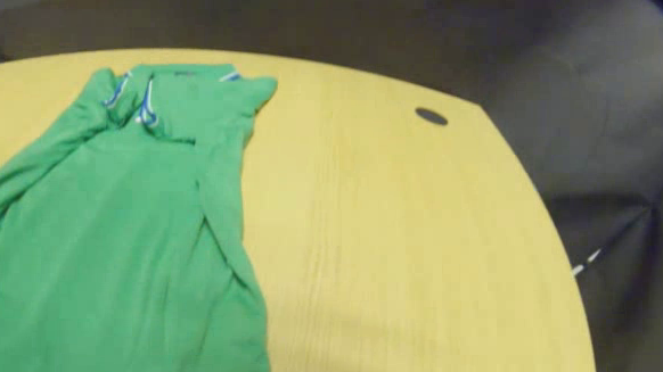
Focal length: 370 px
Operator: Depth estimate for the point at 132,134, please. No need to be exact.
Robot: 0.36 m
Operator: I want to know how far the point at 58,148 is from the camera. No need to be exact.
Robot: 0.30 m
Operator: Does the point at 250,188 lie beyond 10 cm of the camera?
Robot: yes
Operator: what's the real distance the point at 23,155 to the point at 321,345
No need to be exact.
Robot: 0.35 m
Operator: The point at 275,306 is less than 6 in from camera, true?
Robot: no
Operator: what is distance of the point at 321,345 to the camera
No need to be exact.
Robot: 0.21 m
